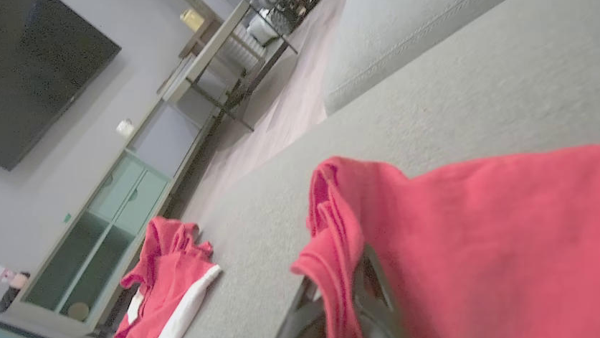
> Which would the camera see as farther away: the surface at [568, 110] or the surface at [90, 74]?
The surface at [90, 74] is farther.
> From the camera's viewpoint, is the surface at [50, 181] closer in than the surface at [212, 11]? Yes or no?
Yes.
> how far away is the surface at [568, 110] from the surface at [90, 74]
(Unit: metres)
Best guess: 2.93m.
